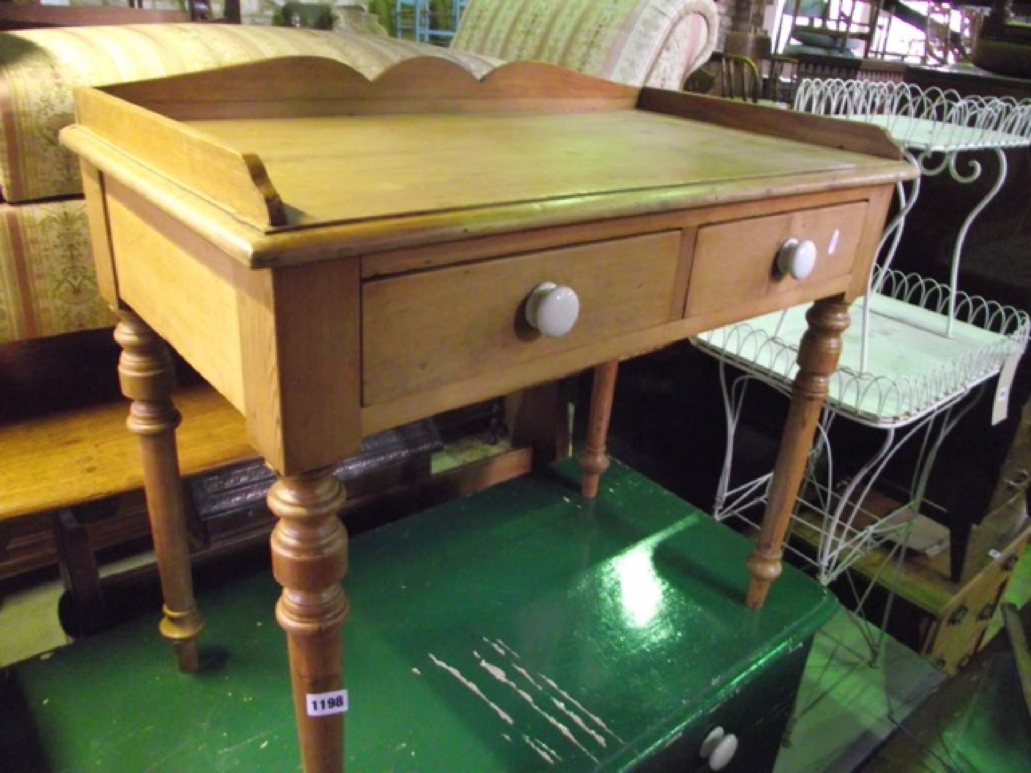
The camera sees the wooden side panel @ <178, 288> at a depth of 130.0 centimetres.
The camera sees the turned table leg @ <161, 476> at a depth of 161.5 centimetres.
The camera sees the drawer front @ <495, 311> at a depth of 127.4 centimetres.
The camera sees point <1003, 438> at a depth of 232.9 centimetres.
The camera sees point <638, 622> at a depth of 188.3 centimetres.
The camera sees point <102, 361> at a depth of 204.3 centimetres.
